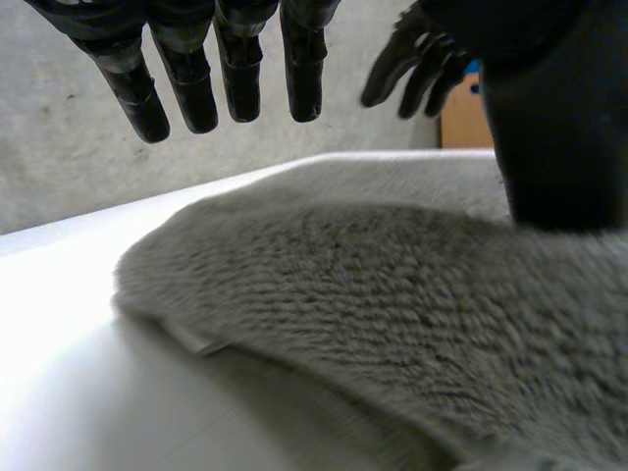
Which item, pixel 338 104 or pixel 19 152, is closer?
pixel 19 152

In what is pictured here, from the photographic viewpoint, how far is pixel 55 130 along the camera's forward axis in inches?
21.19

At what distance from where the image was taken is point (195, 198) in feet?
2.00

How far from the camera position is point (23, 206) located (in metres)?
0.52

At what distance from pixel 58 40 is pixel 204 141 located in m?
0.25

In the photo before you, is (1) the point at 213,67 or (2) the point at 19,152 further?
(1) the point at 213,67

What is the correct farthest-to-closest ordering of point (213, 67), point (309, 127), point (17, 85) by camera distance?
1. point (309, 127)
2. point (213, 67)
3. point (17, 85)

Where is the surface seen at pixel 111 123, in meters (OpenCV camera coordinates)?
(-0.314, -0.178, 0.589)

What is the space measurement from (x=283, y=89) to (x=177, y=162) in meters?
0.29

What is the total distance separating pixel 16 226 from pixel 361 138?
0.78 meters

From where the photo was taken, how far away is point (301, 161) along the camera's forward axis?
873mm

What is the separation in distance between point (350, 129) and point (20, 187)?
71.4 cm

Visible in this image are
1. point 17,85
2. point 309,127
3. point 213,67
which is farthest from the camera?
point 309,127

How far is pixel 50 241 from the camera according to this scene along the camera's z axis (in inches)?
18.28

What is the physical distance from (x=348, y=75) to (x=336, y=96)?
2.95 inches

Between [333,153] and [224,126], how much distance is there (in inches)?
12.48

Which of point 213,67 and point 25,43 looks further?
point 213,67

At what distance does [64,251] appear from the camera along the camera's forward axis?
423 millimetres

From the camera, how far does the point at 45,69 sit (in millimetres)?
522

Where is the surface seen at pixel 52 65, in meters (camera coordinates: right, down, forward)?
(-0.362, -0.240, 0.526)

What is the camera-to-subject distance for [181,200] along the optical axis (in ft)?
1.98

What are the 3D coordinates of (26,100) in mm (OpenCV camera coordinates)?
(-387, -185, 511)

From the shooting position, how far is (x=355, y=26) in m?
0.95
